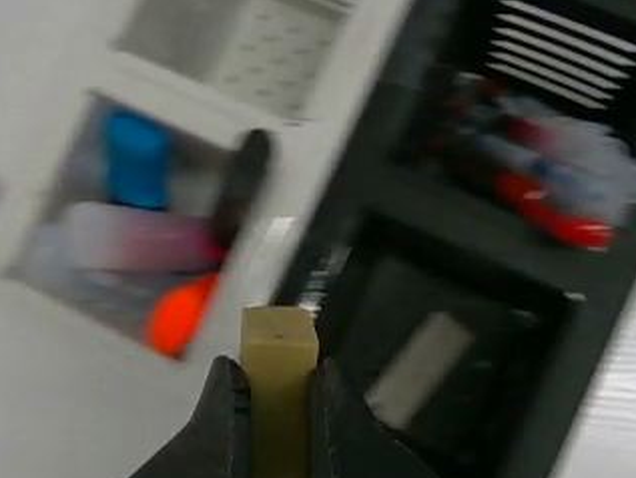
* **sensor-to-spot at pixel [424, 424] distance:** 35.2 centimetres
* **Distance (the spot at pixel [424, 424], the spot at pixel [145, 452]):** 14.2 centimetres
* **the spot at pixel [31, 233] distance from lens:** 27.9 centimetres
